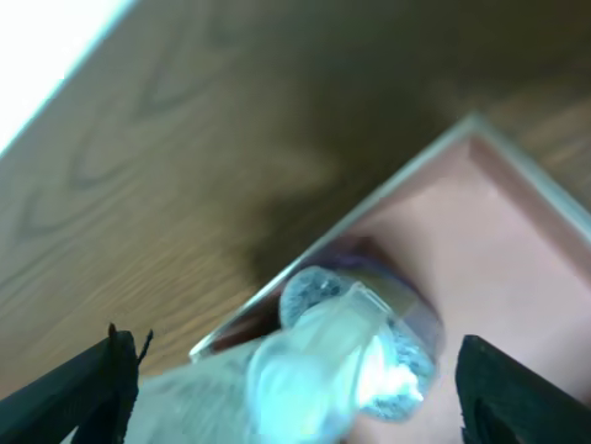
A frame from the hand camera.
How far does the surface at <393, 95> sit from the surface at <505, 347> in cm? Answer in a sentence.
Answer: The distance is about 18 cm.
The surface at <116, 286> and the surface at <393, 95>: which is further from the camera? Answer in a sentence.
Answer: The surface at <116, 286> is the more distant one.
Do you think the surface at <376, 144> or the surface at <182, 67> is closer to the camera? Tell me briefly.
Answer: Going with the surface at <376, 144>.
Of the surface at <390, 131> and the surface at <505, 347>, is the latter farther from the camera? Reply YES or NO.
Answer: NO
How far from the camera would you say the surface at <587, 64> is in cm? Answer in a sentence.
Answer: I'd estimate 23 cm.
